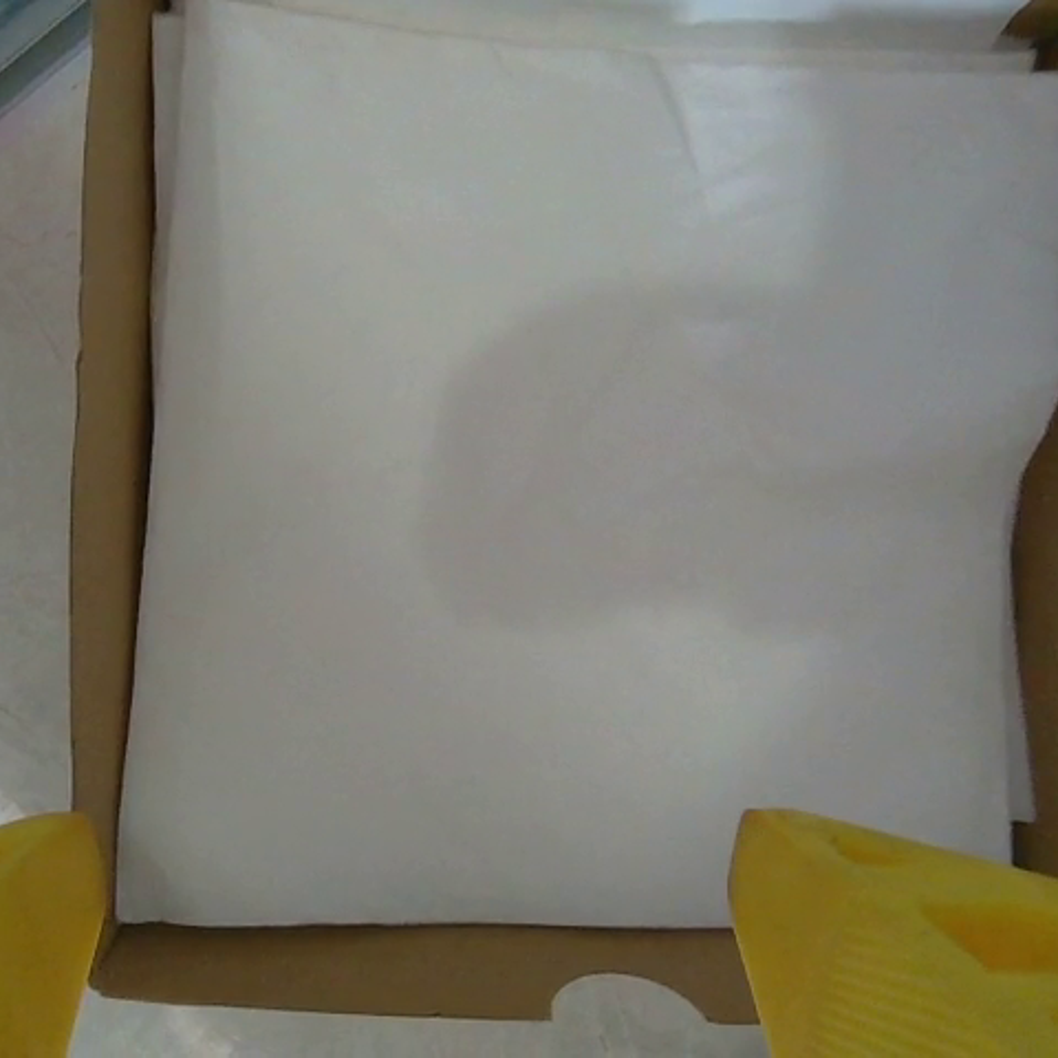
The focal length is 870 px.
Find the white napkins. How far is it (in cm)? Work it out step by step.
Pixel: (596, 488)
Opposite edges: (584, 925), (623, 51)
Apparent span = sqrt((623 - 584)^2 + (925 - 51)^2) = 875 px
Real span ≈ 19.0 cm
Depth = focal length * real span / apparent span = 870 * 19.0 / 875 = 18.9 cm
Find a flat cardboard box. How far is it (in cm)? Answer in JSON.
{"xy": [106, 439], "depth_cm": 17.4}
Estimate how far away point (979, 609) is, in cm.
20.0
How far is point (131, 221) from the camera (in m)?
0.18
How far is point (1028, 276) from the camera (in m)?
0.18
